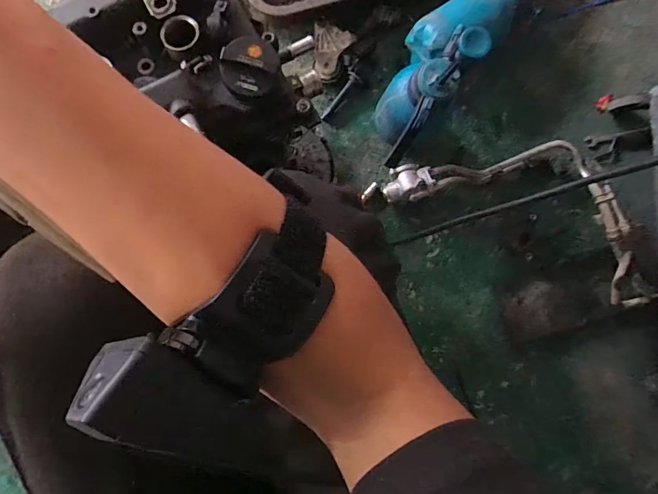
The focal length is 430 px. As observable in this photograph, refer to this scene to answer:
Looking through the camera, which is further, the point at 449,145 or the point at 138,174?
the point at 449,145

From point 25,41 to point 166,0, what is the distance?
284 millimetres

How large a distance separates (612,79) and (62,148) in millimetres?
1242

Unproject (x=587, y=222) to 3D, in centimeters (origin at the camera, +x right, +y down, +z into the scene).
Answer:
(60.4, -5.9, 102.2)

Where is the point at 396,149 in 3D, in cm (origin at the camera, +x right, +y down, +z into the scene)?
(12.8, -18.6, 81.7)

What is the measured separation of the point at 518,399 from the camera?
1.05 metres

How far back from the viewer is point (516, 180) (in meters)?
1.06

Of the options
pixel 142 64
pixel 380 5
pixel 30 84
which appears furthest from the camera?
pixel 380 5

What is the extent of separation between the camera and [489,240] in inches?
42.29

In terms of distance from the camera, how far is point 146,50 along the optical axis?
1.321 feet

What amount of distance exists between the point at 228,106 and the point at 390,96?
1.697ft

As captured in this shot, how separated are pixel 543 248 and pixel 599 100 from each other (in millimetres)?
374

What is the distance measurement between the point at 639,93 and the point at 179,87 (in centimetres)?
102.7

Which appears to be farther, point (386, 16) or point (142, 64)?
point (386, 16)

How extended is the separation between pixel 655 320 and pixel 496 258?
39.6 cm

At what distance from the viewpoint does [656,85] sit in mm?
939

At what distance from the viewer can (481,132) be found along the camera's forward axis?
1026 millimetres

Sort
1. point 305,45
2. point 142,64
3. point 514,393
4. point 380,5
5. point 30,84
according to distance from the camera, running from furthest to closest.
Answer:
point 514,393
point 380,5
point 305,45
point 142,64
point 30,84

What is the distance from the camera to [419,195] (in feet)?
3.13

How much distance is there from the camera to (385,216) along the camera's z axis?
103.4 cm

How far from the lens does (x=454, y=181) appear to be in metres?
0.98

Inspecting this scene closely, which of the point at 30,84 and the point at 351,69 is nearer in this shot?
the point at 30,84

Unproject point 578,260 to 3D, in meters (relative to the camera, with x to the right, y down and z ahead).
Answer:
(0.612, 0.033, 1.074)
